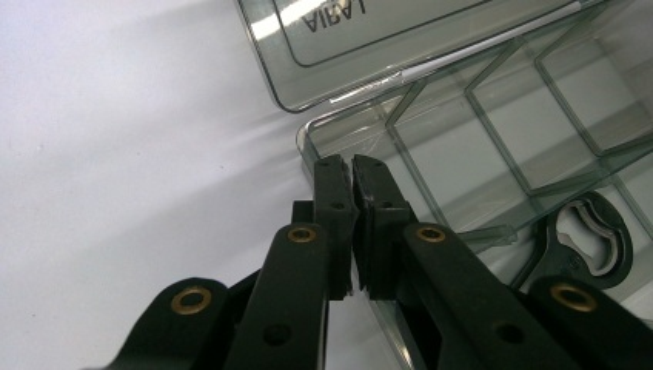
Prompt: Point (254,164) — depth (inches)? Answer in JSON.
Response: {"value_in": 5.9}

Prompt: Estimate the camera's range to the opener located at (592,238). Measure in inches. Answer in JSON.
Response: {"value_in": 6.3}

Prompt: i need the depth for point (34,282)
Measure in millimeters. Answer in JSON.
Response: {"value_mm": 126}

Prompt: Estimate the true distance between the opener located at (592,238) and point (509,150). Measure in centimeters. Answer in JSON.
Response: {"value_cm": 5.7}

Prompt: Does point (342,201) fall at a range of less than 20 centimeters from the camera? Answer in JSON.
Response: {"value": true}

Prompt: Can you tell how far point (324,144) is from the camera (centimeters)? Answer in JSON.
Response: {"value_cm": 15.3}

